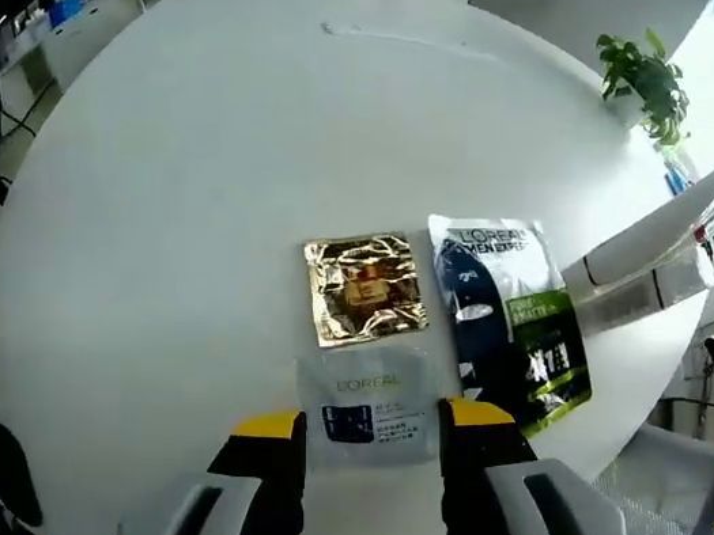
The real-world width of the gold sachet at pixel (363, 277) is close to 6 cm.
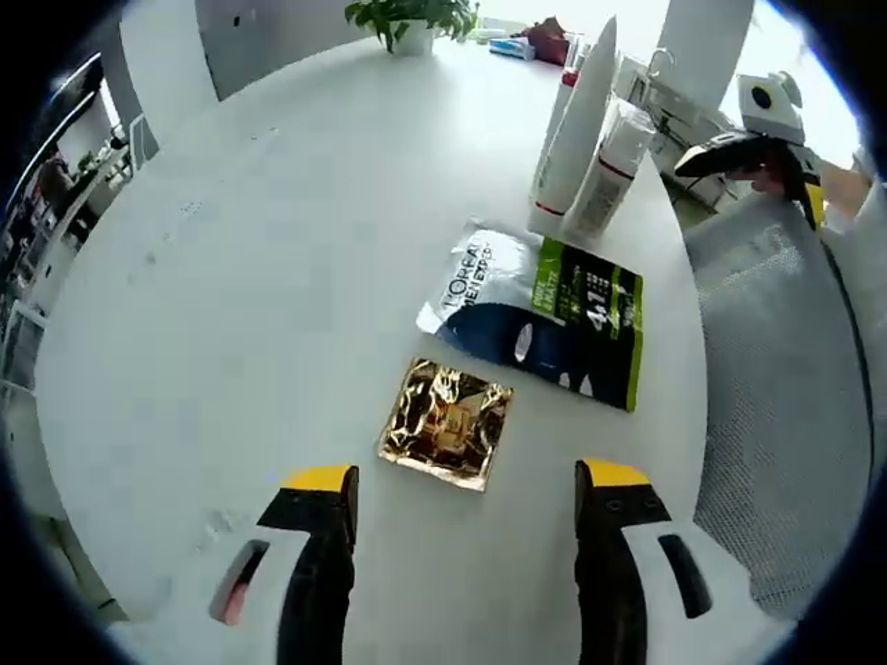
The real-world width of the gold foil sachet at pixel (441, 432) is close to 6 cm.
